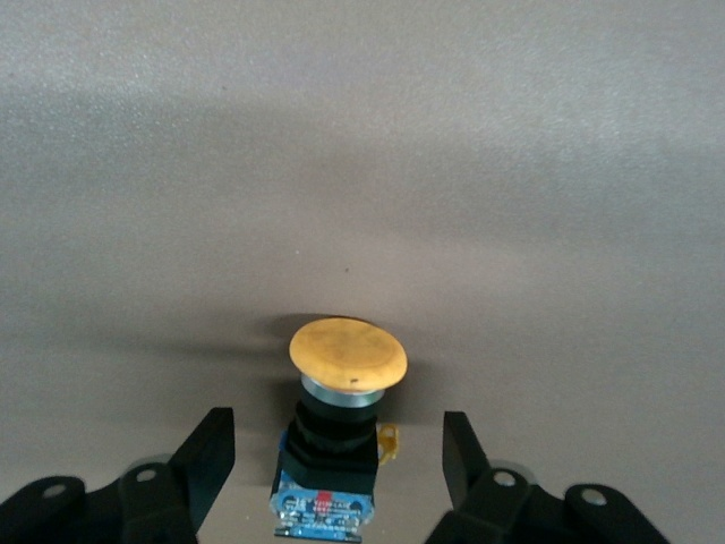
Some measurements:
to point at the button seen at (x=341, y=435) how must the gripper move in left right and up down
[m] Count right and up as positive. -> [0.002, 0.012]
